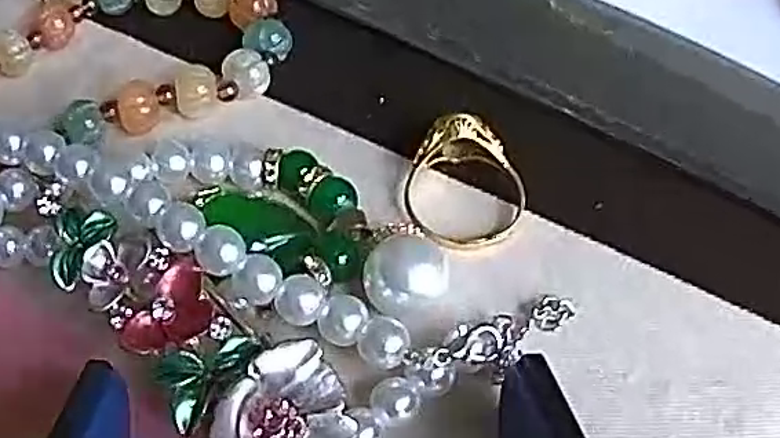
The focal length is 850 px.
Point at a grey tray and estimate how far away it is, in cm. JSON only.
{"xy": [653, 88], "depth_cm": 14.3}
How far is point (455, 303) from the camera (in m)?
0.139
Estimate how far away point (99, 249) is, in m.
0.134
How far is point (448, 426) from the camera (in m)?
0.126
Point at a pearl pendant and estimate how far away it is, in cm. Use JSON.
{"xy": [409, 274], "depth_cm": 13.4}
